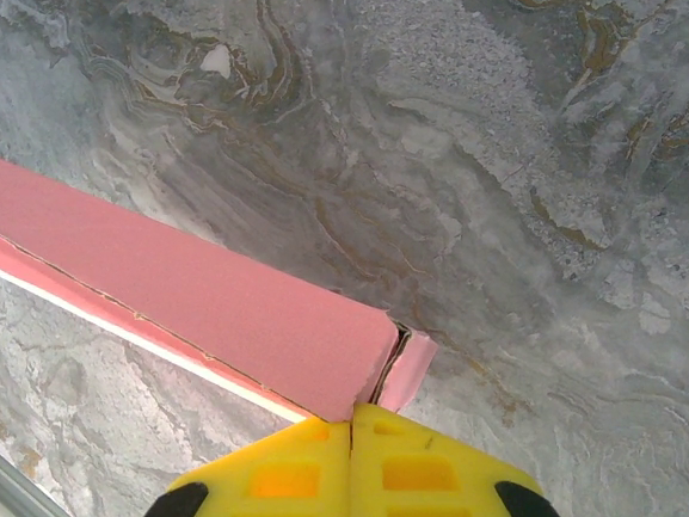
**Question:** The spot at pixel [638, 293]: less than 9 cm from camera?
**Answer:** No.

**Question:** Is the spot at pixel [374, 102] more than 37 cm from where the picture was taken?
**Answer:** No.

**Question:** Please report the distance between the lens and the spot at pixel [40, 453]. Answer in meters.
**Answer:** ~0.300 m.

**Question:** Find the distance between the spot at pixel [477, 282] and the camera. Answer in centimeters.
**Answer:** ~21.5 cm.

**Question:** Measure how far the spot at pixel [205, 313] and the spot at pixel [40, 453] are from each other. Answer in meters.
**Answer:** ~0.285 m.

